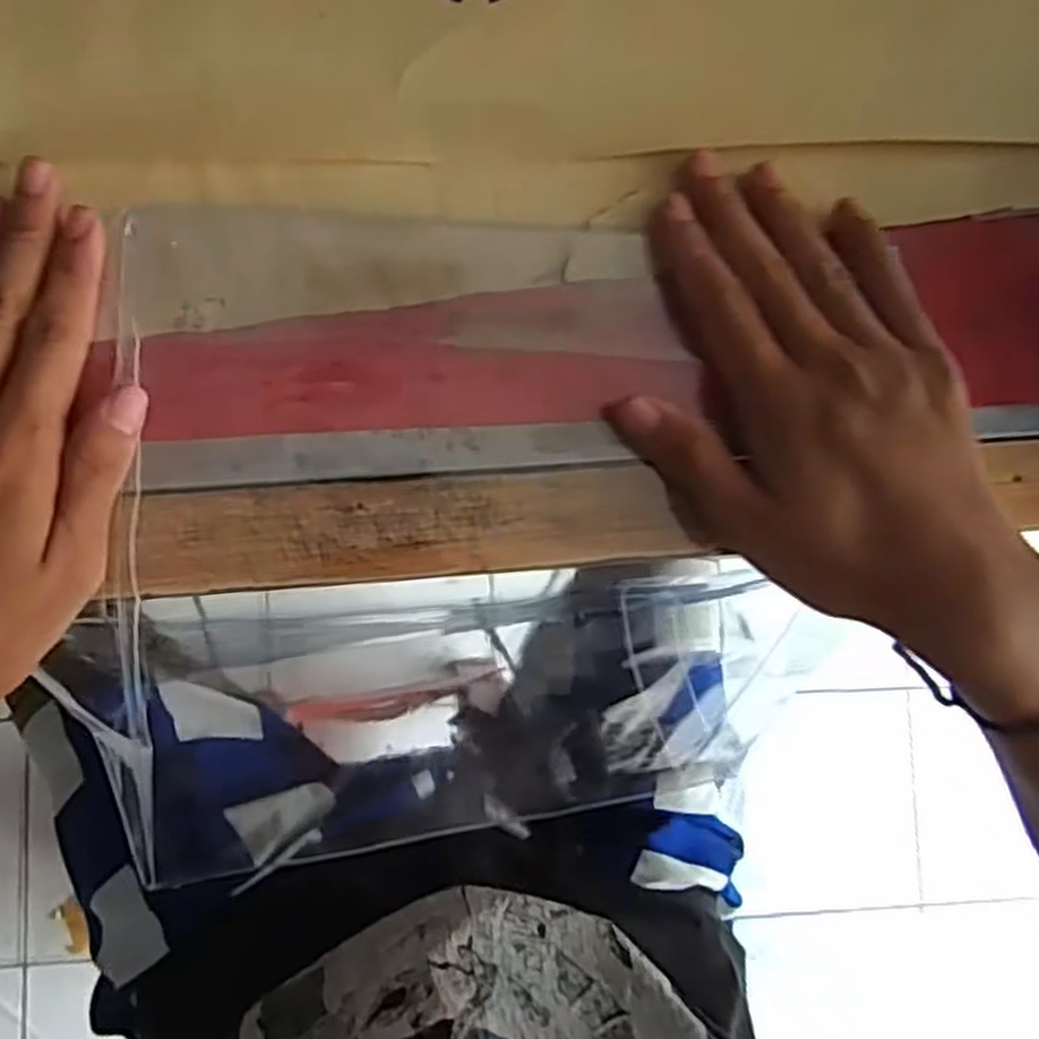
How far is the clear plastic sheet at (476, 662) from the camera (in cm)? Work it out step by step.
Edges: (68, 631), (834, 631)
True size ≈ 26.6 cm
Apparent size = 834 - 68 = 766 px
Focal length ≈ 880 px
Distance from the camera = focal length × true size / apparent size = 880 × 26.6 / 766 = 30.6 cm
